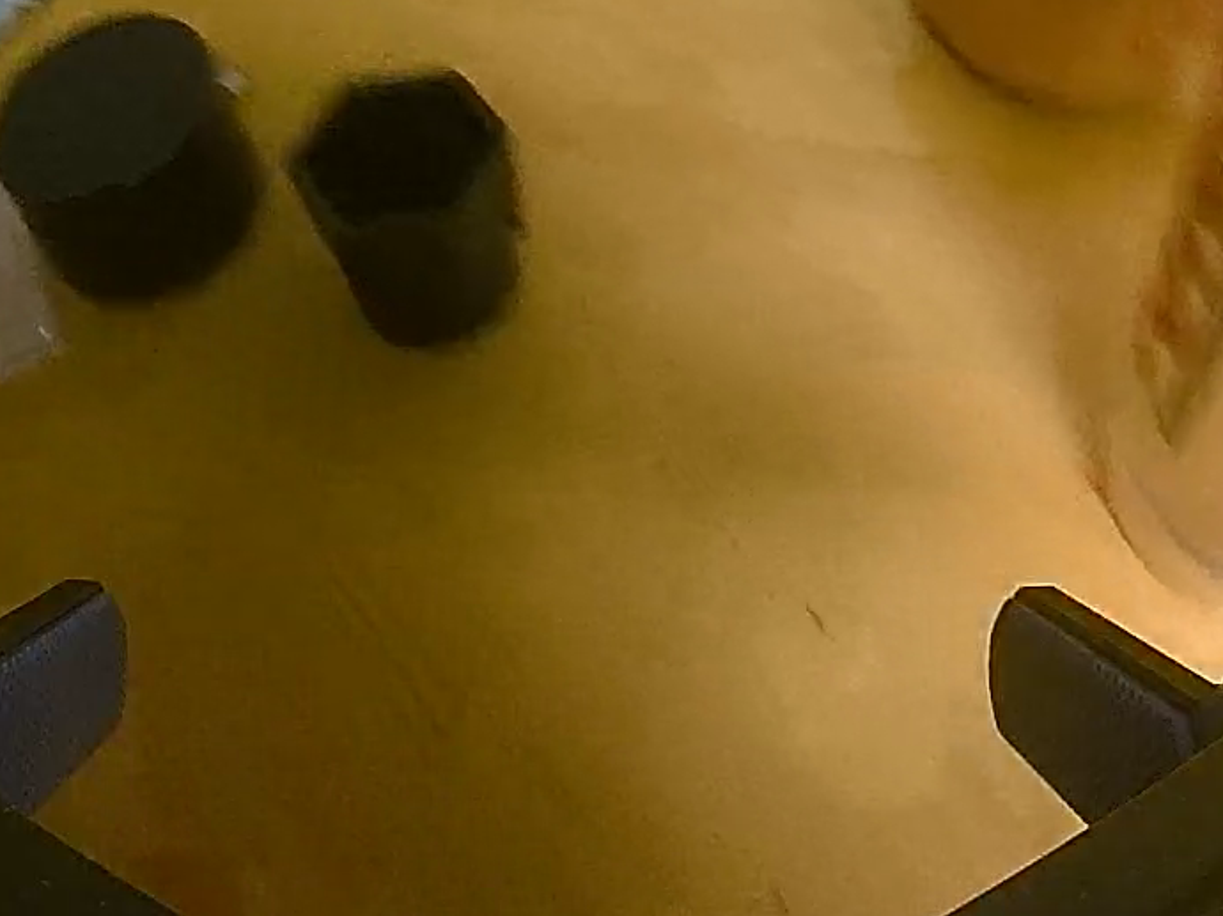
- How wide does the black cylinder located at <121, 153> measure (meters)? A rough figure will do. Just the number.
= 0.05
